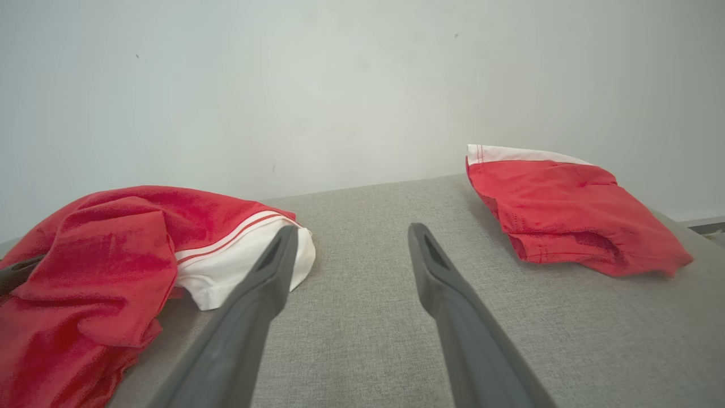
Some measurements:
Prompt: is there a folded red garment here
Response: Yes.

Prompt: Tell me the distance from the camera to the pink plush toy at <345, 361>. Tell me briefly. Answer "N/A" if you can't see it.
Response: N/A

